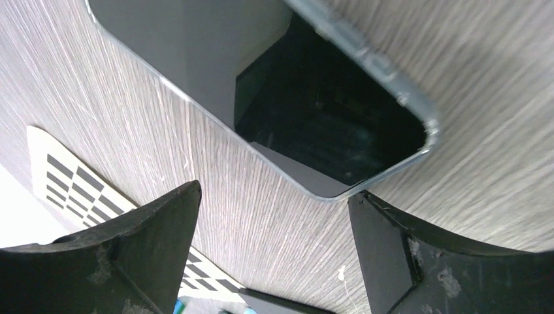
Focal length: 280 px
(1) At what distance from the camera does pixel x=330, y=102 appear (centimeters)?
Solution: 10.8 centimeters.
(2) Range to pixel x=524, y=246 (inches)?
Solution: I'd say 5.1 inches.
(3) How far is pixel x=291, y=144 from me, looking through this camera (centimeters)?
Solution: The depth is 13.2 centimeters.
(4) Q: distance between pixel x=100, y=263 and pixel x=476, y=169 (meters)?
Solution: It comes to 0.133 meters.
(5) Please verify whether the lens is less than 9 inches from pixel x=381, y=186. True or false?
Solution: True
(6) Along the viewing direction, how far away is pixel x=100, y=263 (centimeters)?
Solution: Pixel x=100, y=263 sits about 6.7 centimeters away.
